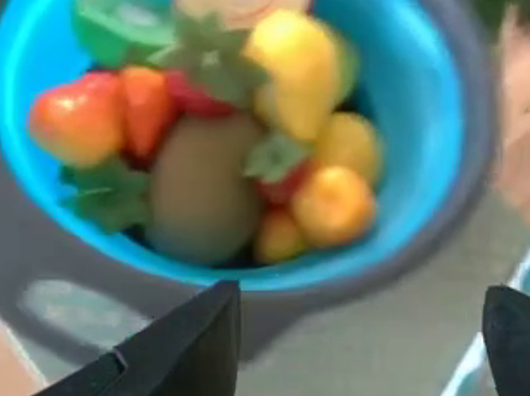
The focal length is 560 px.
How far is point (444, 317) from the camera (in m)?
0.266
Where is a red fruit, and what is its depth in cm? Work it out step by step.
Position in the image: (196, 102)
Edge pixels: (167, 82), (219, 116)
Size in the image = √((219 − 167)² + (116 − 82)²) = 62 px
Physical size ≈ 2.3 cm
Depth = focal length × physical size ÷ size in the image = 560 × 2.3 ÷ 62 = 20.8 cm
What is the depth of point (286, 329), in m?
0.166
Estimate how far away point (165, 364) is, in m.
0.072
